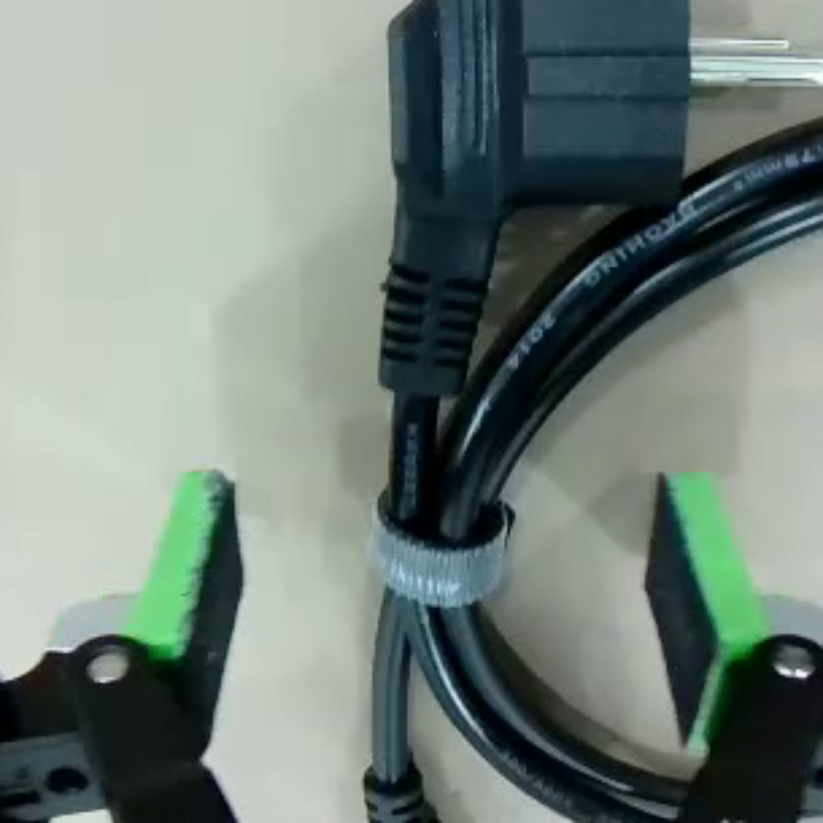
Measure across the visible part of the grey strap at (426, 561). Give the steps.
Physical size ≈ 1.9 cm
Edge pixels: (376, 566), (505, 554)
Size in pixels = √((505 - 376)² + (566 - 554)²) = 130 px
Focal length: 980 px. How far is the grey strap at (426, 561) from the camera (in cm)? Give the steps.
Distance from the camera = focal length × physical size / size in pixels = 980 × 1.9 / 130 = 14.3 cm
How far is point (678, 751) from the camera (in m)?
0.17
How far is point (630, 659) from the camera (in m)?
0.16
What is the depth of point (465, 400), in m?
0.14
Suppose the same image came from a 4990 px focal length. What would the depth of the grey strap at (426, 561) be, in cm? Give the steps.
Distance from the camera = focal length × physical size / size in pixels = 4990 × 1.9 / 130 = 72.9 cm
